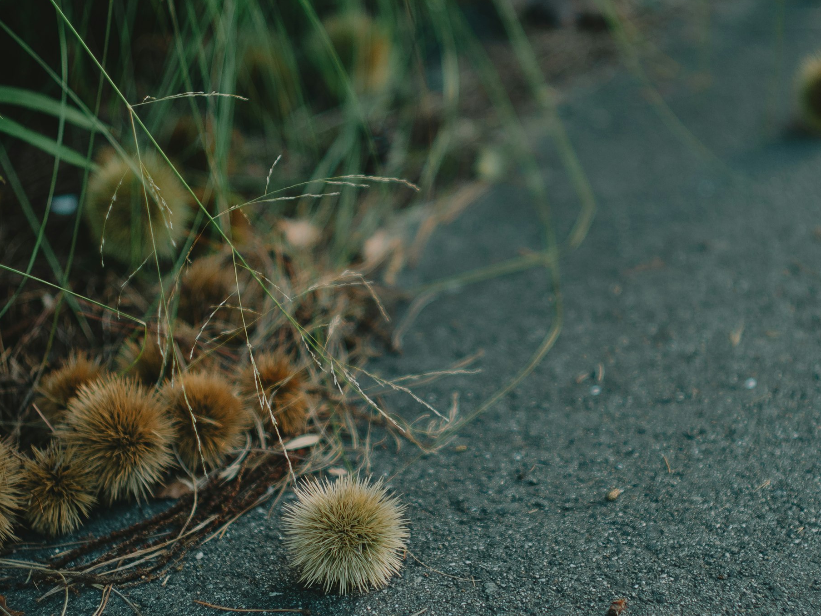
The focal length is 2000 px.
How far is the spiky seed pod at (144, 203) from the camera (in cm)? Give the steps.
Opposite edges: (136, 155), (136, 267)
Real span ≈ 6.0 cm
Span in the image = 267 − 155 = 112 px
Depth = focal length × real span ÷ span in the image = 2000 × 6.0 ÷ 112 = 107.1 cm
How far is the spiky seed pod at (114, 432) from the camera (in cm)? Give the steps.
Opposite edges: (82, 386), (155, 486)
Real span ≈ 5.9 cm
Span in the image = √((155 − 82)² + (486 − 386)²) = 124 px
Depth = focal length × real span ÷ span in the image = 2000 × 5.9 ÷ 124 = 95.2 cm
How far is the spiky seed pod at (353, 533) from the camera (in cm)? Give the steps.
Opposite edges: (284, 533), (409, 533)
Real span ≈ 5.9 cm
Span in the image = 409 − 284 = 125 px
Depth = focal length × real span ÷ span in the image = 2000 × 5.9 ÷ 125 = 94.4 cm
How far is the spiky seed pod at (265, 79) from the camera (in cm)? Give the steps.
Opposite edges: (266, 32), (266, 127)
Real span ≈ 5.9 cm
Span in the image = 127 − 32 = 95 px
Depth = focal length × real span ÷ span in the image = 2000 × 5.9 ÷ 95 = 124.2 cm
